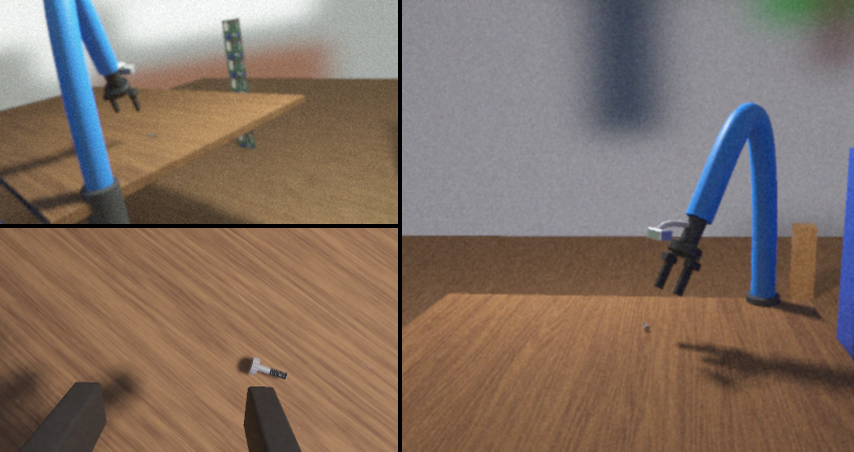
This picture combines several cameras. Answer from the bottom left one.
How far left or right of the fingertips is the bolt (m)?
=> Right 0.061 m.
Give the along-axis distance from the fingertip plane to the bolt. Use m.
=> 0.090 m.
